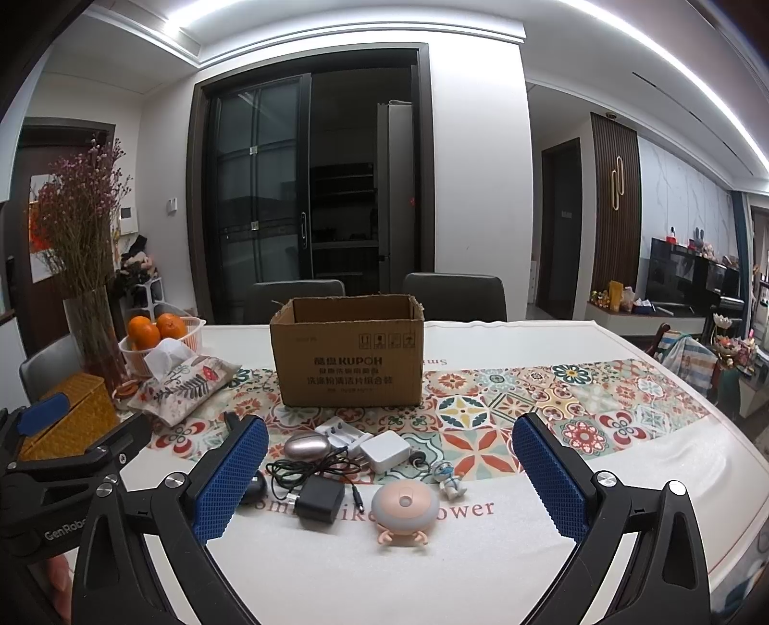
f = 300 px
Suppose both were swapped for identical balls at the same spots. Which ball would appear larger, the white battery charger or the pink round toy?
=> the pink round toy
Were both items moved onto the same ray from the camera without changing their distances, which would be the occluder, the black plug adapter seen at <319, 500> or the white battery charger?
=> the black plug adapter
